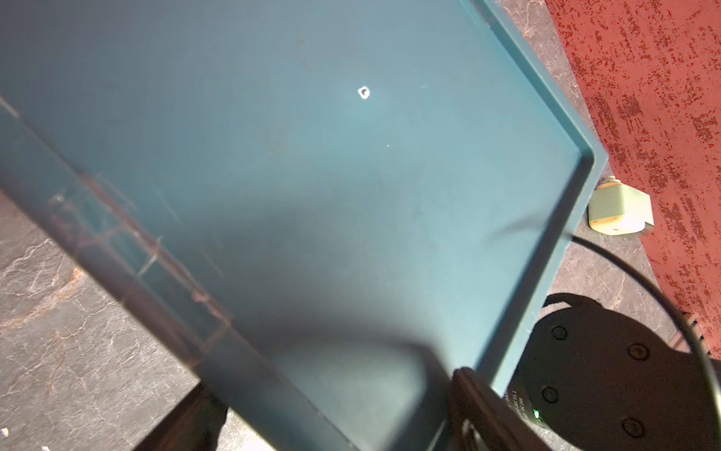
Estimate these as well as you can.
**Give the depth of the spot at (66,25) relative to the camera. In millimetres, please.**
I'd estimate 66 millimetres.

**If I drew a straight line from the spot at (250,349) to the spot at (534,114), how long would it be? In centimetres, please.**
I'd say 16.1 centimetres.

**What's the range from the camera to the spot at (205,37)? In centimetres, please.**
Close to 8.3 centimetres.

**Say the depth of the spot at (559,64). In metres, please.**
0.586 metres or so.

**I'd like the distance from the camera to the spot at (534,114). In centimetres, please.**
15.0 centimetres, roughly.

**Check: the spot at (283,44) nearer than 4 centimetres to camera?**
No.

